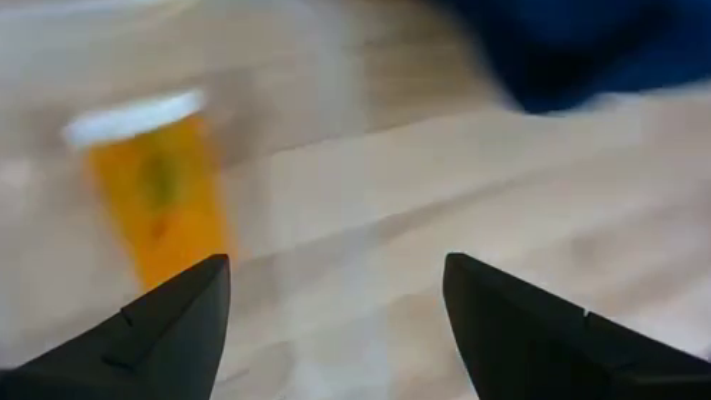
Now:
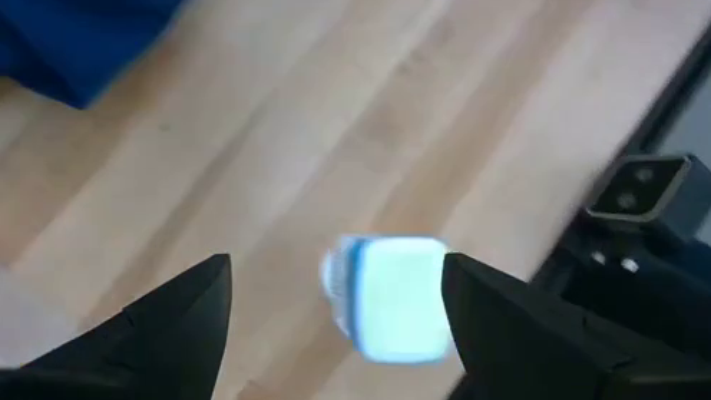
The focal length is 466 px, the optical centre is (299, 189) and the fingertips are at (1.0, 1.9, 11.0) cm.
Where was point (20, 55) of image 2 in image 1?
[604, 46]
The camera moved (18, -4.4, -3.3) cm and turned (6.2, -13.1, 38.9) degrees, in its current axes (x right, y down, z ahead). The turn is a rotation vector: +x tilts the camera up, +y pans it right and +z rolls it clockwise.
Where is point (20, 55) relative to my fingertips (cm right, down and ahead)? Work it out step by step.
In image 1: (604, 46)
Lens distortion: small
Corrected for the turn = (604, 46) rotated by (-6.2, 13.1, -38.9) degrees = (582, -133)
Disparity in x = 582 − 20 = 562 px
Pixels from centre = 582 − 299 = 283 px
Depth = (focal length × move right − pixels from centre × move ahead) ÷ disparity = (466 × 18 − 283 × (-3.3)) ÷ 562 = (8388 − (-933.9)) ÷ 562 = 9321.9 ÷ 562 = 16.6 cm
Right of the camera = (x − centre x) × depth ÷ focal length = (20 − 299) × 16.6 ÷ 466 = -9.9 cm
Down from the camera = (y − centre y) × depth ÷ focal length = (55 − 189) × 16.6 ÷ 466 = -4.8 cm
Offset = (right, down, depth) − fingertips = (-9.9, -4.8, 16.6) − (1.0, 1.9, 11.0) = (-10.9, -6.7, 5.6) cm
Between the fingers? no
